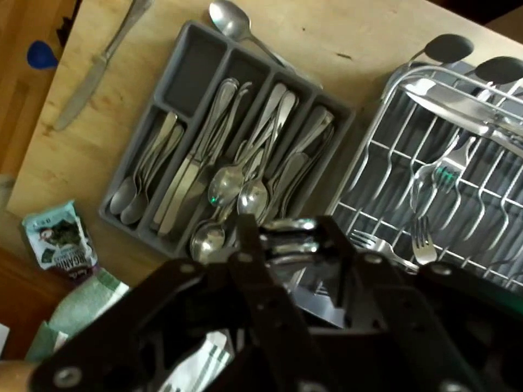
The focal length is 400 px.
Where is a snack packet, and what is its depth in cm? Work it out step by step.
Location: (58, 239)
Endpoints: (45, 211), (76, 278)
Size in the image = √((76 - 45)² + (278 - 211)²) = 74 px
Physical size ≈ 11.2 cm
Distance from the camera = focal length × physical size / size in the image = 400 × 11.2 / 74 = 60.5 cm
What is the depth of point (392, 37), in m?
0.54
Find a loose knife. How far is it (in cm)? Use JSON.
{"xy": [91, 84], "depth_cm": 60.1}
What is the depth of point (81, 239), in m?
0.60
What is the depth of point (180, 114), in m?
0.55
